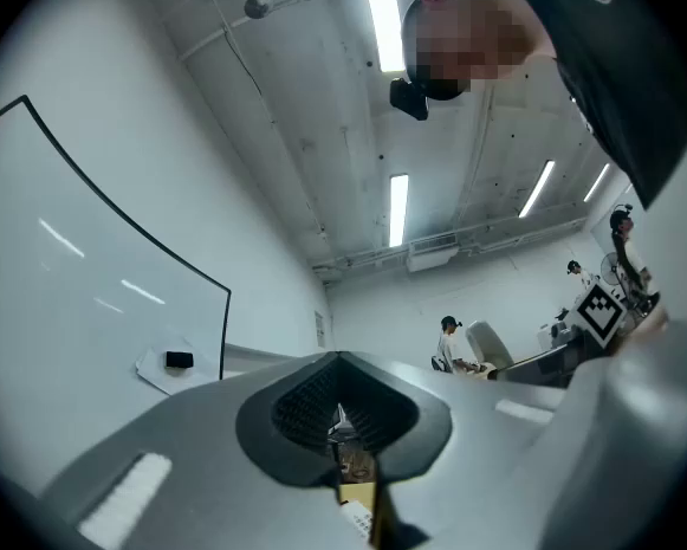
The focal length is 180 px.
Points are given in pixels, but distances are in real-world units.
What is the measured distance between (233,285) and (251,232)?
633mm

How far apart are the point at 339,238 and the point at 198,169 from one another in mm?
2401

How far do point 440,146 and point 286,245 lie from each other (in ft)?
8.59

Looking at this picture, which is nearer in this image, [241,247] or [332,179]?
[241,247]

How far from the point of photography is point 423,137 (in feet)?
6.26

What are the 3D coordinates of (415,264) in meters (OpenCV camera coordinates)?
(1.451, -0.211, 3.434)

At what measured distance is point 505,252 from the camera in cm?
348.2

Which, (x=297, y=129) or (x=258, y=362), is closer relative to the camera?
(x=258, y=362)

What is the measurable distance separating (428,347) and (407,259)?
179.6 centimetres

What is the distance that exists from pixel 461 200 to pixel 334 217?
243.9 centimetres

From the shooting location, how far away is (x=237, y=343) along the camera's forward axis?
3.328 ft

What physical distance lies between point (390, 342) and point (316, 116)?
3649 mm

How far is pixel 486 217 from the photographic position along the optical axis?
133.32 inches

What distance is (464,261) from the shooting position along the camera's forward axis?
3624 millimetres

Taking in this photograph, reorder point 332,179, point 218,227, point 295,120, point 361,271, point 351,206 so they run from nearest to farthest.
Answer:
point 218,227 → point 295,120 → point 332,179 → point 351,206 → point 361,271

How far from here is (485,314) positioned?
120.04 inches

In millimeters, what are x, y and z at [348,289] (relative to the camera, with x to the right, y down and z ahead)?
(103, 311, 3872)

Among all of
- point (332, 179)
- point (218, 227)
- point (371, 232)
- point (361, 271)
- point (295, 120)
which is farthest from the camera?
point (361, 271)

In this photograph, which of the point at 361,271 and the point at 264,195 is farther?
the point at 361,271

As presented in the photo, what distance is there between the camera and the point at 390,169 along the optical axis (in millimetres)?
2262

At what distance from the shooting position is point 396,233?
8.250ft

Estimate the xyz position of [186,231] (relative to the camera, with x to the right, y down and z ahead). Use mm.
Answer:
(-880, -240, 791)

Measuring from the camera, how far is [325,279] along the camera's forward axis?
3.79 meters
